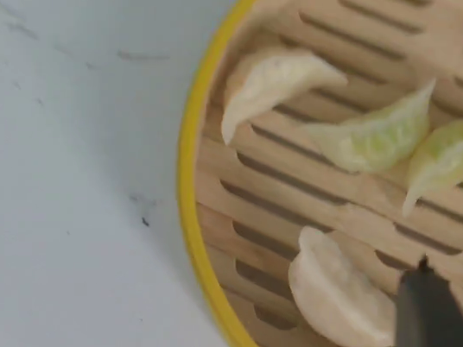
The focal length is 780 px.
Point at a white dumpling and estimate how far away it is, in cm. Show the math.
Pixel: (335, 296)
Edge pixels: (308, 324), (363, 273)
Apparent span = √((363 - 308)² + (324 - 273)²) = 75 px
Physical span ≈ 3.1 cm
Depth = focal length × physical span / apparent span = 780 × 3.1 / 75 = 32.2 cm
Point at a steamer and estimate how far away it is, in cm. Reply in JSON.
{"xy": [197, 159], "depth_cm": 33.6}
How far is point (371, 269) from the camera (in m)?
0.328
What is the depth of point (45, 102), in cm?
39.0
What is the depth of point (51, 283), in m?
0.367
